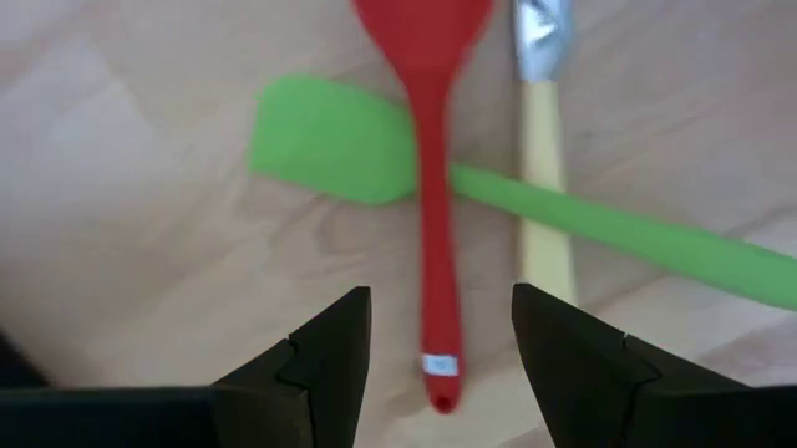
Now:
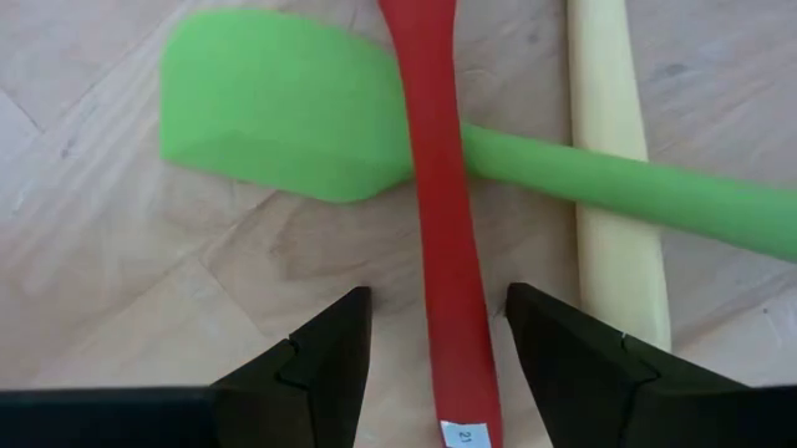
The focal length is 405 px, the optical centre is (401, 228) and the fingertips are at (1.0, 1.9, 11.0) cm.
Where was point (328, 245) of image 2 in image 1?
[354, 231]
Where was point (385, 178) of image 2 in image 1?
[396, 192]
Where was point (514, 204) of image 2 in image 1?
[480, 212]
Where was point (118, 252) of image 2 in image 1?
[211, 226]
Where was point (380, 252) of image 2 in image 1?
[388, 238]
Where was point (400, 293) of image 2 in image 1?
[399, 267]
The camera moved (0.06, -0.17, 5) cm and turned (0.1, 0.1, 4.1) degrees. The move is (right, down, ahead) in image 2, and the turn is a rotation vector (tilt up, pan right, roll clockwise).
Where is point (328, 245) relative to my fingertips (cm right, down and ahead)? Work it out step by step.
Match in image 1: (354, 231)
Lens distortion: small
Without the rotation = (354, 231) rotated by (-0.1, -0.1, -4.1) degrees = (354, 235)
Shift in x = 354 − 328 = 26 px
Pixels from centre = 354 − 401 = -47 px
Depth = (focal length × move right − pixels from centre × move ahead) ÷ shift = (405 × 0.06 − (-47) × 5) ÷ 26 = (24.3 − (-235)) ÷ 26 = 259.3 ÷ 26 = 10.0 cm
Right of the camera = (x − centre x) × depth ÷ focal length = (328 − 401) × 10.0 ÷ 405 = -1.8 cm
Down from the camera = (y − centre y) × depth ÷ focal length = (245 − 228) × 10.0 ÷ 405 = 0.4 cm
From the fingertips = (right, down, depth) − fingertips = (-1.8, 0.4, 10.0) − (1.0, 1.9, 11.0) = (-2.8, -1.5, -1.0) cm
Between the fingers? maybe
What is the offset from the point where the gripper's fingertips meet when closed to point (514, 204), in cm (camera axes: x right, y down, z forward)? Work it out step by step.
Match in image 1: (480, 212)
Lens distortion: small
Without the rotation = (480, 212) rotated by (-0.1, -0.1, -4.1) degrees = (478, 207)
Shift in x = 478 − 514 = -36 px
Pixels from centre = 478 − 401 = 77 px
Depth = (focal length × move right − pixels from centre × move ahead) ÷ shift = (405 × 0.06 − 77 × 5) ÷ (-36) = (24.3 − 385) ÷ (-36) = -360.7 ÷ (-36) = 10.0 cm
Right of the camera = (x − centre x) × depth ÷ focal length = (514 − 401) × 10.0 ÷ 405 = 2.8 cm
Down from the camera = (y − centre y) × depth ÷ focal length = (204 − 228) × 10.0 ÷ 405 = -0.6 cm
From the fingertips = (right, down, depth) − fingertips = (2.8, -0.6, 10.0) − (1.0, 1.9, 11.0) = (1.8, -2.5, -1.0) cm
Between the fingers? no
